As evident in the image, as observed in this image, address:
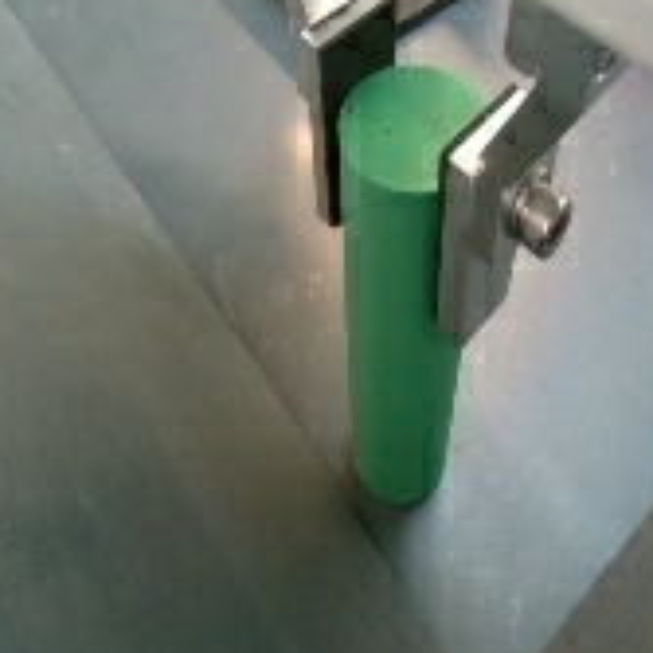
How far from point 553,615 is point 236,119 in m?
0.212

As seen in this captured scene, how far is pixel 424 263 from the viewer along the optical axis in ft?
0.451

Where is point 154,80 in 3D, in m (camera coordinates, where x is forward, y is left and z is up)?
(0.311, 0.084, 0.090)

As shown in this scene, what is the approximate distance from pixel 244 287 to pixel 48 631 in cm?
14.9

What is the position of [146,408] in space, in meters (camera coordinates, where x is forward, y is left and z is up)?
(0.161, 0.046, -0.016)

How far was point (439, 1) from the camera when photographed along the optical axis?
32.5cm

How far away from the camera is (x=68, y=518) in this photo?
12.3 cm

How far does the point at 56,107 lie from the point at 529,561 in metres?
0.231

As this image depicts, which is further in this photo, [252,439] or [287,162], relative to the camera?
[287,162]

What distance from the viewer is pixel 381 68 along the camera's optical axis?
0.482 feet

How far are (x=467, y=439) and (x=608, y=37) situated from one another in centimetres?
14.8

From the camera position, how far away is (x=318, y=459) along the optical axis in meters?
0.192

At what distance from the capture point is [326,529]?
0.170m

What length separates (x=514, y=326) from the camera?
0.228m

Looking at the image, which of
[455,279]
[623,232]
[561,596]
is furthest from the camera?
[623,232]

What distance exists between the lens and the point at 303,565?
6.02 inches

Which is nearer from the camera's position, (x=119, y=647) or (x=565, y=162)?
(x=119, y=647)

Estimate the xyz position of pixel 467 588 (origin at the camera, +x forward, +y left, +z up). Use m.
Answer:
(0.181, -0.043, -0.060)

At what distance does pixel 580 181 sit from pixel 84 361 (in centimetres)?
21.0

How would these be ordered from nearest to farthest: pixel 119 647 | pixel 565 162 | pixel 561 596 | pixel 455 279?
pixel 119 647 → pixel 455 279 → pixel 561 596 → pixel 565 162

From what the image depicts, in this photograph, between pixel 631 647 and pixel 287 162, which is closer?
pixel 631 647

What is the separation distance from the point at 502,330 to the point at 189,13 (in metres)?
0.218

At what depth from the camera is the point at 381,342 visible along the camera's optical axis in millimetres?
156
